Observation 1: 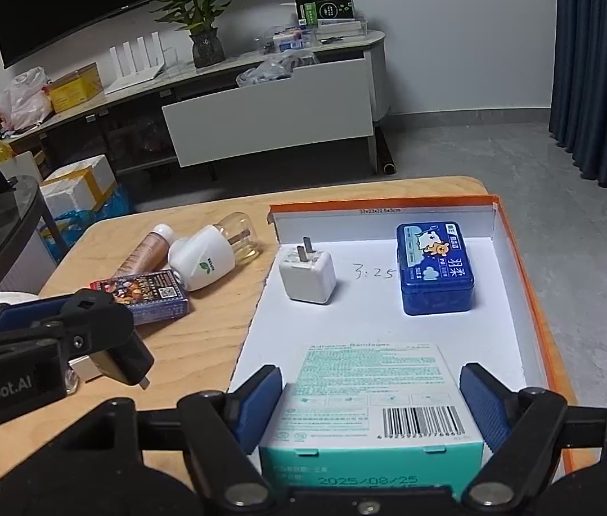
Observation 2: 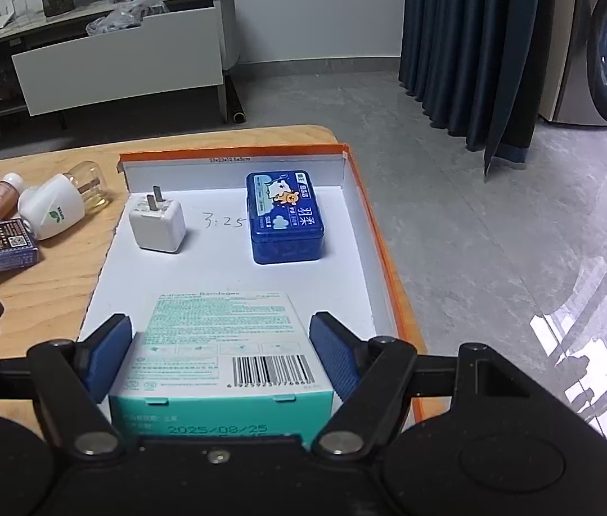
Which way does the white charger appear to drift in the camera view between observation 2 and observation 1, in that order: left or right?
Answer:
right
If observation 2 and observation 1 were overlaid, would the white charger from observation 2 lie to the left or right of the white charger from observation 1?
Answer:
left
